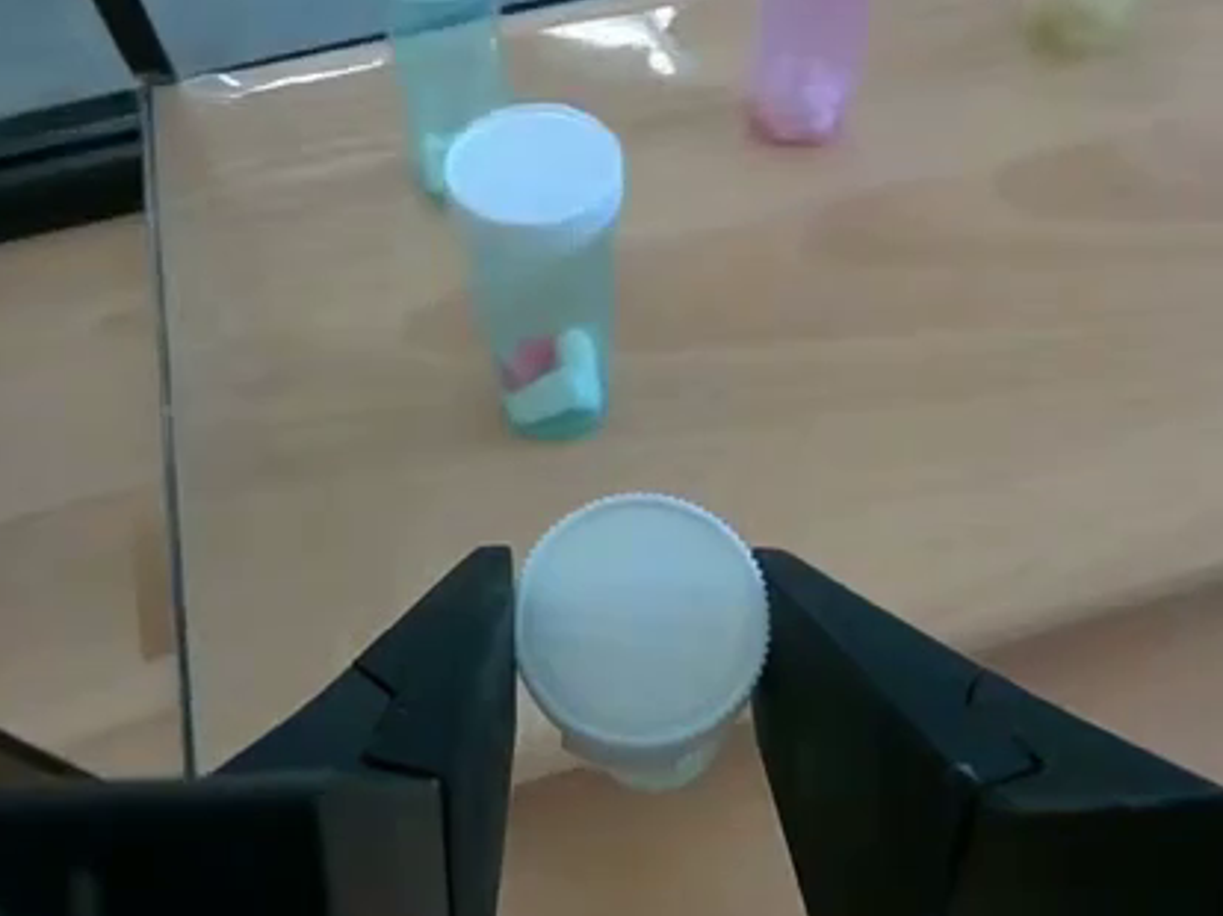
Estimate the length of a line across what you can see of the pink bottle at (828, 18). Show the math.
Actual size ≈ 2.3 cm
Edges: (760, 13), (866, 22)
Size in the image = √((866 − 760)² + (22 − 13)²) = 106 px
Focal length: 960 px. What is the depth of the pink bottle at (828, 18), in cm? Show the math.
Depth = focal length × actual size ÷ size in the image = 960 × 2.3 ÷ 106 = 20.8 cm
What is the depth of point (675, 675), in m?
0.095
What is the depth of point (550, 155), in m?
0.144
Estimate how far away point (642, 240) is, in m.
0.216
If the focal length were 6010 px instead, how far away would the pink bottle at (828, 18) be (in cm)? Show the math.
Depth = focal length × actual size ÷ size in the image = 6010 × 2.3 ÷ 106 = 130.4 cm
